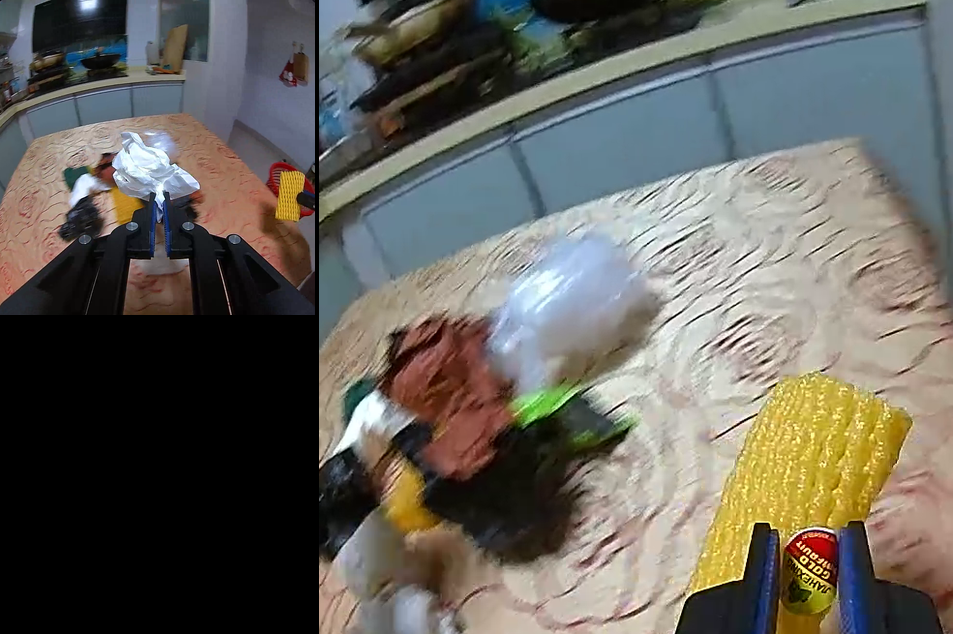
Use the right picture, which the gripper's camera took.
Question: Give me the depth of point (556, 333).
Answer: Approximately 13.4 in.

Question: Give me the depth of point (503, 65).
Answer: Approximately 53.8 in.

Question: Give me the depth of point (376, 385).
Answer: Approximately 16.8 in.

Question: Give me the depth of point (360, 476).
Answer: Approximately 13.5 in.

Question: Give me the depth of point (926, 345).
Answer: Approximately 10.9 in.

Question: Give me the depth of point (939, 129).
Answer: Approximately 37.8 in.

